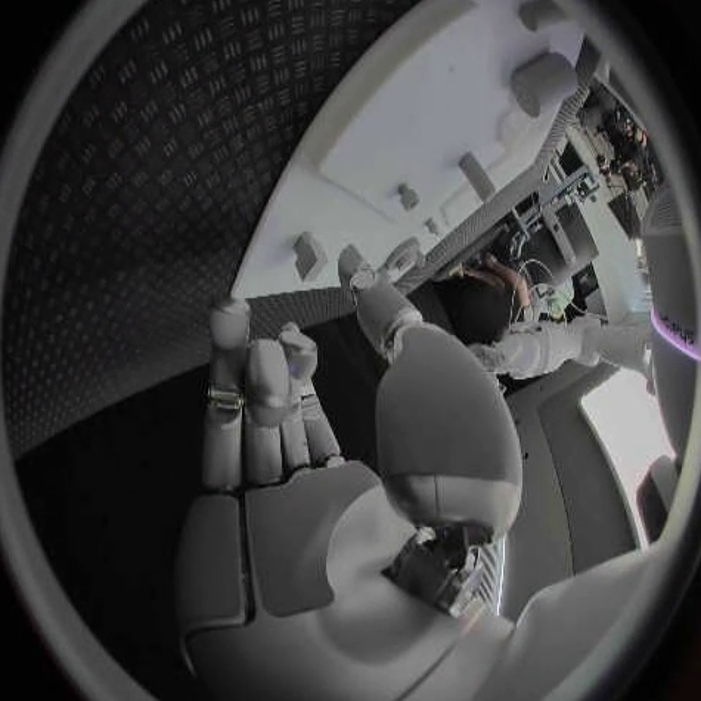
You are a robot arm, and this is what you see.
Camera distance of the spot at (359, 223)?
6.5 in
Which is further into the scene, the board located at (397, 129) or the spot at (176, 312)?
The spot at (176, 312)
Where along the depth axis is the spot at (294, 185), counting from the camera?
3.7 in
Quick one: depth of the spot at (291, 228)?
4.8 in
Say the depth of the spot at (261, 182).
3.5 in
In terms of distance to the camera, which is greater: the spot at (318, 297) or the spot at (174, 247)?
The spot at (318, 297)
